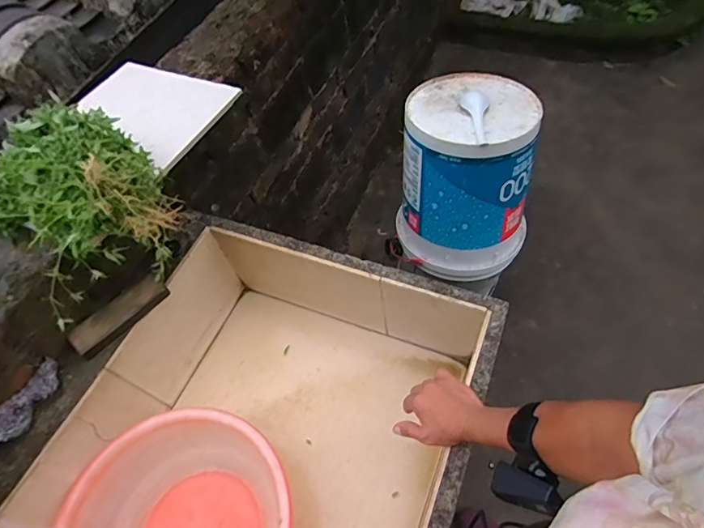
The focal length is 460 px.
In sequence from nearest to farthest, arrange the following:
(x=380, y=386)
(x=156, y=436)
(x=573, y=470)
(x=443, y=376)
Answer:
(x=573, y=470) → (x=443, y=376) → (x=156, y=436) → (x=380, y=386)

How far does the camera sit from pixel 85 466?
27.45 inches

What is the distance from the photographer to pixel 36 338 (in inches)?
26.73

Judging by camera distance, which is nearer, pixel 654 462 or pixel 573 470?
pixel 654 462

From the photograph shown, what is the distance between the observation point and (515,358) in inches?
51.86

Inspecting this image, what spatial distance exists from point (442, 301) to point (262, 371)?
39.0cm

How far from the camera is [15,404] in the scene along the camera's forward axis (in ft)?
2.152

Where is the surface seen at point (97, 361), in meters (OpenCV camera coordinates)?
(-0.375, 0.145, 0.710)

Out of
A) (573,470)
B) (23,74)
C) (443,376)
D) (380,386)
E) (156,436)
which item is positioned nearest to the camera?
(573,470)

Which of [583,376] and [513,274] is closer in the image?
[583,376]

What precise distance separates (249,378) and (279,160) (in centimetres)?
53.7

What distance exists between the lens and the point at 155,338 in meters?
0.773

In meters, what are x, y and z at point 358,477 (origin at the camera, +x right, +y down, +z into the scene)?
(0.012, 0.350, 0.749)

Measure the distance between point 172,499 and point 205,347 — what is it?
0.843 feet

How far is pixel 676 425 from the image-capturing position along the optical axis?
0.279 metres

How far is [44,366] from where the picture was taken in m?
0.694

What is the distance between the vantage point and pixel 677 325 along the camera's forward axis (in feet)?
4.288

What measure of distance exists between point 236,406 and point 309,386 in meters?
0.132

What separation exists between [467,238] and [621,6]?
1720mm

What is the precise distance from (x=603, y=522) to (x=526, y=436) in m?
0.189

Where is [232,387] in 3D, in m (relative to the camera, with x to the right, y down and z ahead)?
(-0.220, 0.229, 0.867)

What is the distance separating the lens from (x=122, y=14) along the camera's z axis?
1.436 m

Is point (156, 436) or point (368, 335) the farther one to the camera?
point (368, 335)
